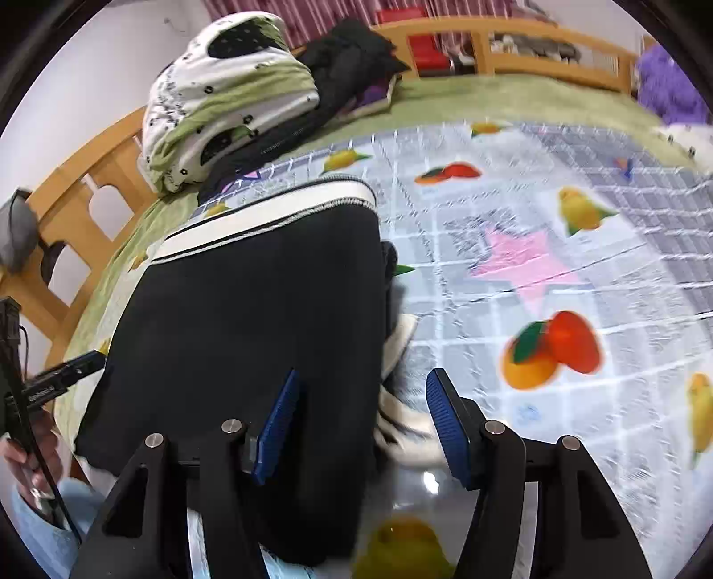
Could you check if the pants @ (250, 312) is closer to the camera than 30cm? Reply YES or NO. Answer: YES
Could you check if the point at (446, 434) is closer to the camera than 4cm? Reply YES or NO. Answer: NO
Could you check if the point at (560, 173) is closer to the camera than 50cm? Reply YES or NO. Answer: YES
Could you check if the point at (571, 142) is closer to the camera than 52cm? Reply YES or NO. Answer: YES
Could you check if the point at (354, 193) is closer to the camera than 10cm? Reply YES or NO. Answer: NO
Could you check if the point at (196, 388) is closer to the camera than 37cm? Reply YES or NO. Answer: YES
